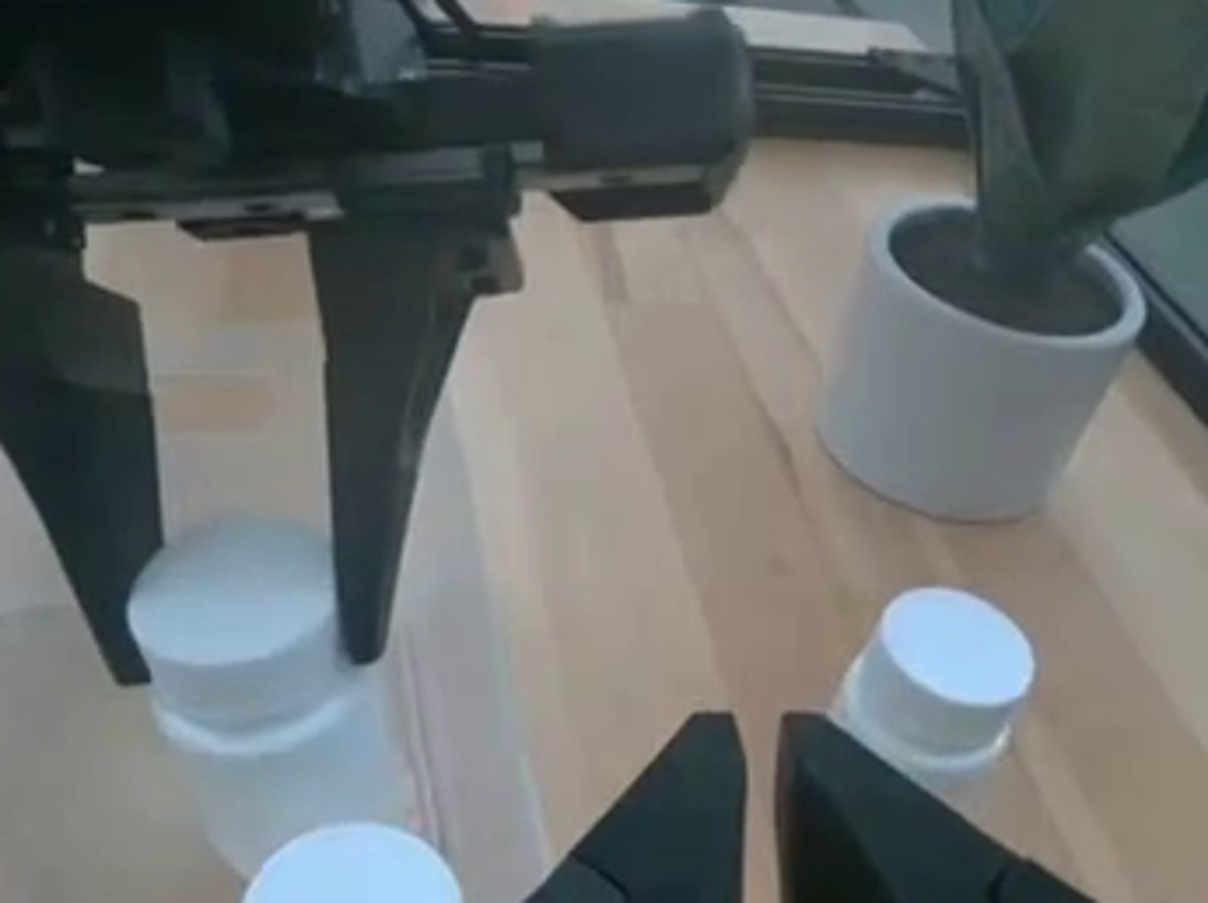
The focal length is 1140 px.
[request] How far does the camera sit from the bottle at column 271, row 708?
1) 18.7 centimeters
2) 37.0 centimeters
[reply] 1
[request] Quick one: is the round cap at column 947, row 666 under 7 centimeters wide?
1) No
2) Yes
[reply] 2
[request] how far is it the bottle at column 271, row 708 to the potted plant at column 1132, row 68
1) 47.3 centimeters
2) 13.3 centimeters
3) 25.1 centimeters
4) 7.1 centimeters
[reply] 3
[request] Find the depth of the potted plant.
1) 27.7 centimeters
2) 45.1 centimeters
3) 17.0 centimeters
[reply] 1
